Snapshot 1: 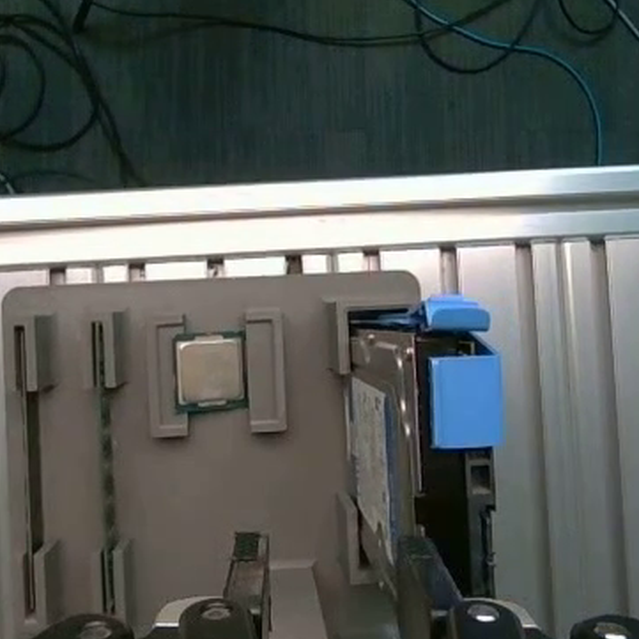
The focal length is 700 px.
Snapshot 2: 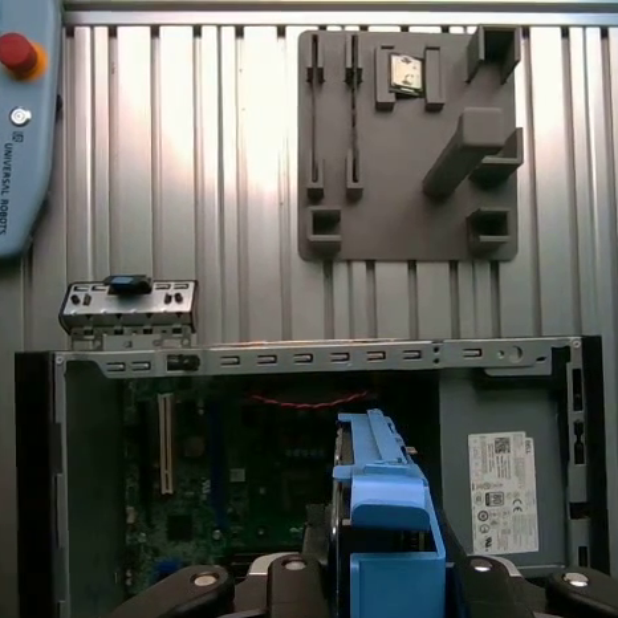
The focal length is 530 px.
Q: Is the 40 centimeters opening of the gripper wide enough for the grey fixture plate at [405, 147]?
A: Yes
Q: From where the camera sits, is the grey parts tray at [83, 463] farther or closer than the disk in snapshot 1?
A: Farther
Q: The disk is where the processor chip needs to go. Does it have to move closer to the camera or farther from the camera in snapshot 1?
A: Closer
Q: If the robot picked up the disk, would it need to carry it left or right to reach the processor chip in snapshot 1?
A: Left
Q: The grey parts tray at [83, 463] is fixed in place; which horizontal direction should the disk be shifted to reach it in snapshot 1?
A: Left
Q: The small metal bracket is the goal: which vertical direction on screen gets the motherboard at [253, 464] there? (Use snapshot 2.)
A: Up
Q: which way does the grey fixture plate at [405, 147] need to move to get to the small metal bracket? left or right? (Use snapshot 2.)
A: Left
